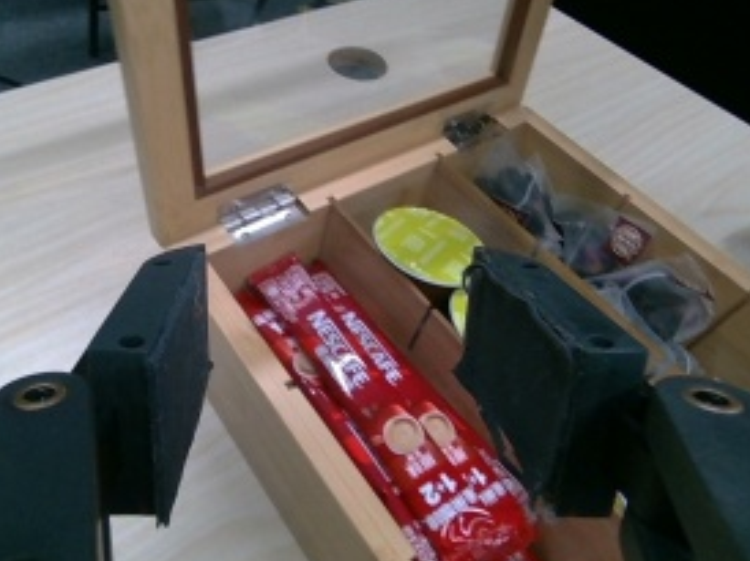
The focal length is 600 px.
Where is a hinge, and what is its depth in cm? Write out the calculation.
Position in the image: (266, 209)
Opposite edges: (224, 225), (300, 200)
Size in pixels = √((300 - 224)² + (225 - 200)²) = 80 px
True size ≈ 3.7 cm
Distance from the camera = focal length × true size / size in pixels = 600 × 3.7 / 80 = 27.8 cm
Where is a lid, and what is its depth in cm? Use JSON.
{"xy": [275, 102], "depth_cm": 26.5}
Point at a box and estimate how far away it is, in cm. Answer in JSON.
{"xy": [327, 176], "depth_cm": 28.2}
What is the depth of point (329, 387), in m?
0.242
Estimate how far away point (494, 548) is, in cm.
20.6
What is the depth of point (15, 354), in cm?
29.1
